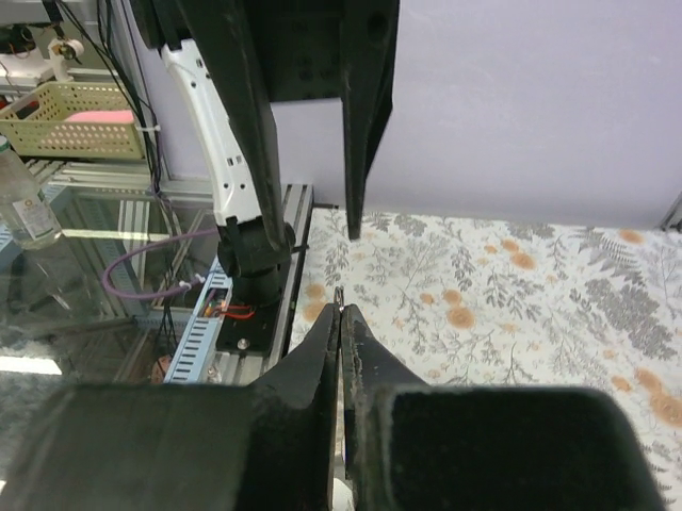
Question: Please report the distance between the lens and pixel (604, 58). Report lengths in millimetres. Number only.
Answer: 642

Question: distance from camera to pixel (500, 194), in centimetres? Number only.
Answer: 81.3

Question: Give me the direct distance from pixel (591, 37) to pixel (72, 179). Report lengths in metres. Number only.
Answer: 0.945

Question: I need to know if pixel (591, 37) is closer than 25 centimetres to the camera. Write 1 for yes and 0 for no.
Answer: 0

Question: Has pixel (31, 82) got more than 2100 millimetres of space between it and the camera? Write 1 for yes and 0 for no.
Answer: 0

